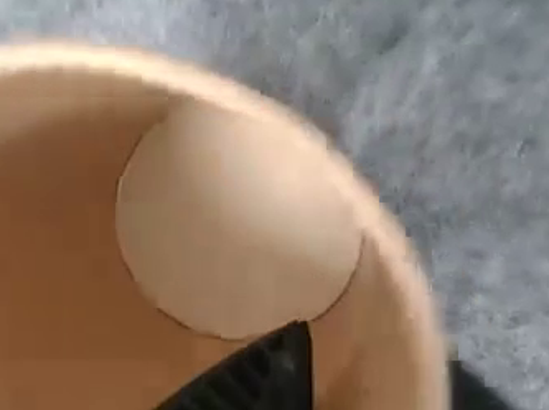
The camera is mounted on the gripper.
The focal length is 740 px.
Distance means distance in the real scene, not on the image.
Pixel (274,298) lies at a distance from pixel (287,386) of about 5.5 cm.
From the look of it, pixel (287,386) is 12.0 cm from the camera.
In this image, the depth of pixel (192,264) is roughly 17.3 cm.
Pixel (371,254) has a depth from the camera of 16.2 cm.
The picture puts pixel (195,279) at a depth of 17.4 cm.
